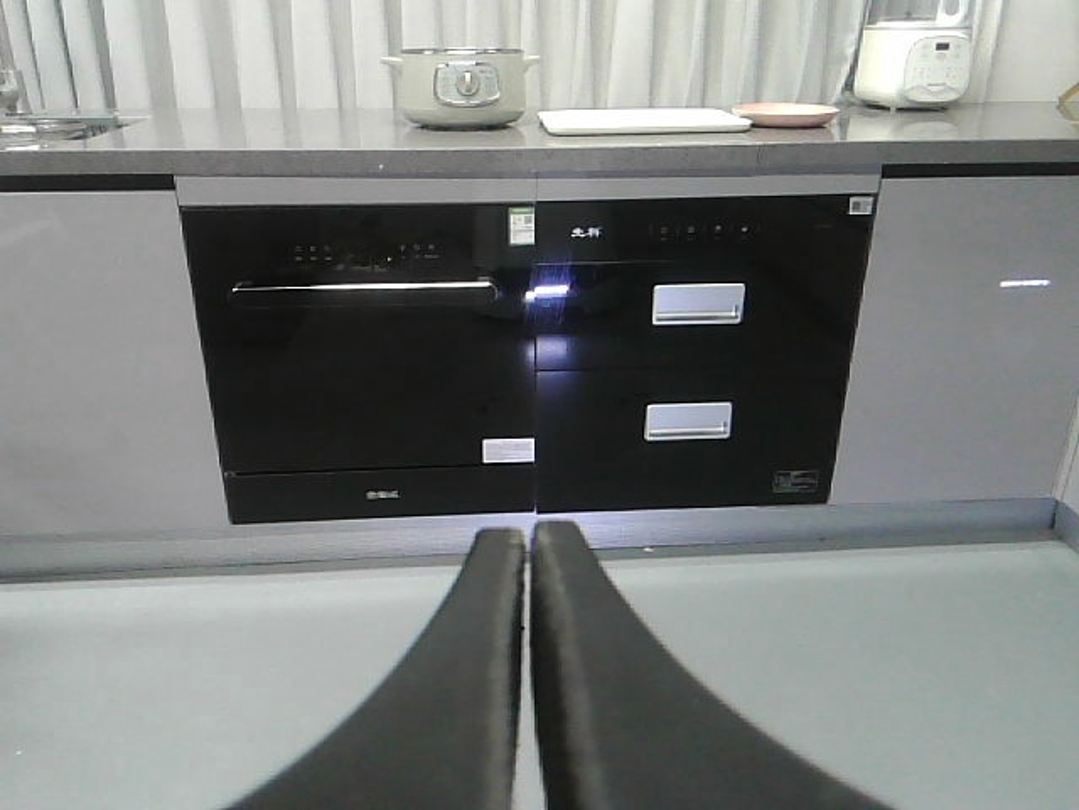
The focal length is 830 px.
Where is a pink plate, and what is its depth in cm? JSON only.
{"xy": [788, 113], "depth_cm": 154.4}
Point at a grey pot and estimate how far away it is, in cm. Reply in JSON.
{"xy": [459, 86], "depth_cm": 148.9}
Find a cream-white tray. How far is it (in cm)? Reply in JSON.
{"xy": [644, 118], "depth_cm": 162.4}
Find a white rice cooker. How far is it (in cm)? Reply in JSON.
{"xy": [911, 58], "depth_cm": 174.0}
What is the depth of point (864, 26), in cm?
188.9
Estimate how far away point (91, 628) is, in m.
1.507
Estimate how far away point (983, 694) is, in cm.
134.2
